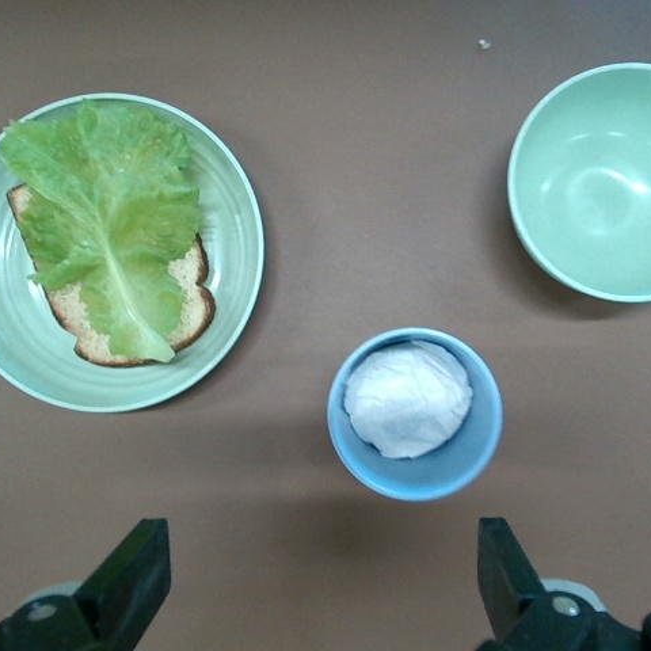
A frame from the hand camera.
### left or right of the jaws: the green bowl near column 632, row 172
right

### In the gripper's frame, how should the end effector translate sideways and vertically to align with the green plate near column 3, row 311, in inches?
left by 8.6 / up by 2.4

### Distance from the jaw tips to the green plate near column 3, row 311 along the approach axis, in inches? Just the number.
6.9

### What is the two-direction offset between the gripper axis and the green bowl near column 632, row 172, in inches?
right by 7.2 / up by 5.8

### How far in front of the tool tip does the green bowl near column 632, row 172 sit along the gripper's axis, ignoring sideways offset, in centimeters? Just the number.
17.9

